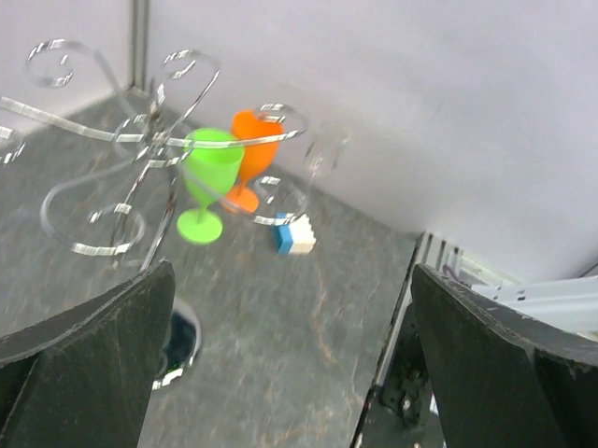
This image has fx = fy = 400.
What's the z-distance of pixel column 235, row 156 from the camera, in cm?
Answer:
58.7 centimetres
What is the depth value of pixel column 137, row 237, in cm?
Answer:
61.4 centimetres
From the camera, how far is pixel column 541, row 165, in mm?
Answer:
683 millimetres
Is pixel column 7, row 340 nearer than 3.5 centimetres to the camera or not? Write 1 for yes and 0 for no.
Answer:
0
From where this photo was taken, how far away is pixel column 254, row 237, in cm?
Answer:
69.6 centimetres
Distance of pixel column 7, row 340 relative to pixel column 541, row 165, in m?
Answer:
0.775 metres
